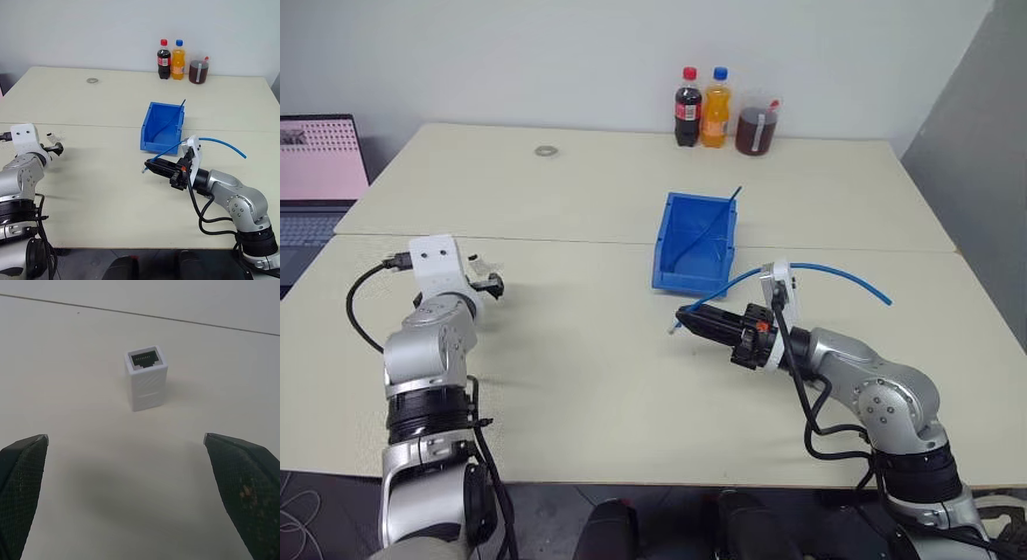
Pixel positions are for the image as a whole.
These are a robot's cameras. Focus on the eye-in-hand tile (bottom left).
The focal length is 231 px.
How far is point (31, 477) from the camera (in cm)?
8.1
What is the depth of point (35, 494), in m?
0.085
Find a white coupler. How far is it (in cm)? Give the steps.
Position in the image: (146, 377)
Edge pixels: (129, 380), (166, 376)
Size in pixels = √((166 - 129)² + (380 - 376)²) = 37 px
Real size ≈ 2.1 cm
Distance from the camera = focal length · real size / size in pixels = 231 · 2.1 / 37 = 13.1 cm
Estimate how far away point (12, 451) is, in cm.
7.4
